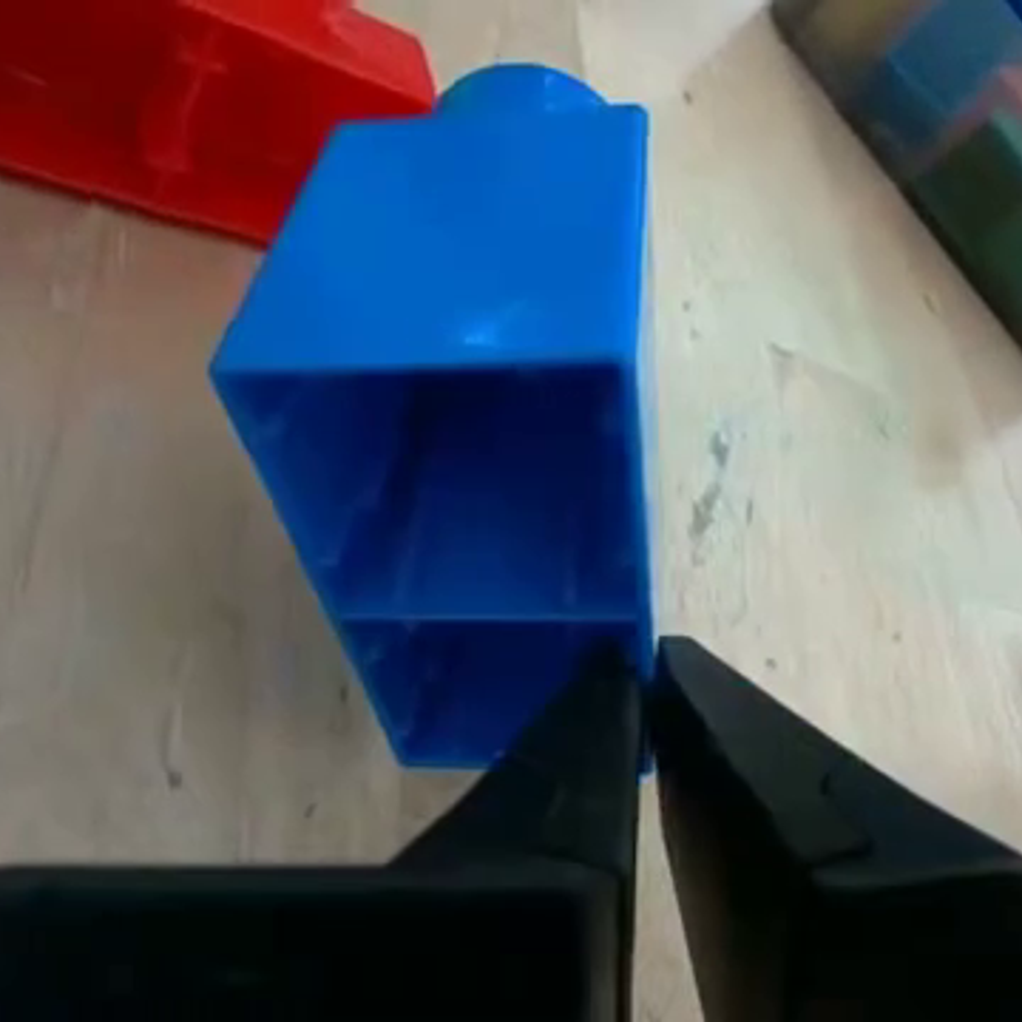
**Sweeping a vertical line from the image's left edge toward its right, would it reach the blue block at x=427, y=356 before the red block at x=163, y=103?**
no

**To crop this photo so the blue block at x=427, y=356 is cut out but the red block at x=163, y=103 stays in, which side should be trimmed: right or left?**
right

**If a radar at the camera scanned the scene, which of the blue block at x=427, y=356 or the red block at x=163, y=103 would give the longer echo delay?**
the red block

